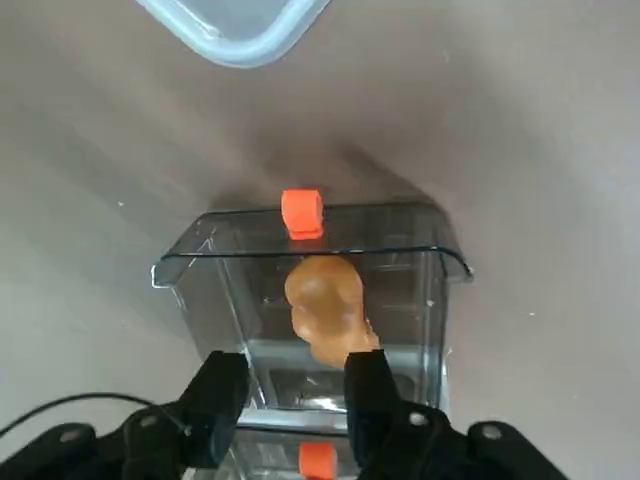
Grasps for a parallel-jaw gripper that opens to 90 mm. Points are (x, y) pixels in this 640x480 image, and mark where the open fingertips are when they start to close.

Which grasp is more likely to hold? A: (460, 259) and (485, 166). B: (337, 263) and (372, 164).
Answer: B

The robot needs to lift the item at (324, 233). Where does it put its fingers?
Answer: [[209, 182], [300, 260]]

